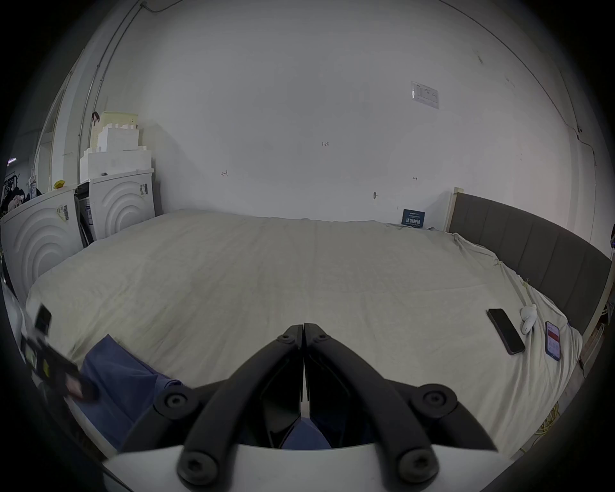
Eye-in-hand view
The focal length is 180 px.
<question>Depth reading at point (189, 292)?</question>
<answer>Approximately 35.1 cm.</answer>
<question>Can you tell how far point (353, 314) is from the camera?</question>
<answer>34.4 cm.</answer>
<question>Estimate the distance from the camera to point (361, 218).</question>
<answer>I'd say 114.0 cm.</answer>
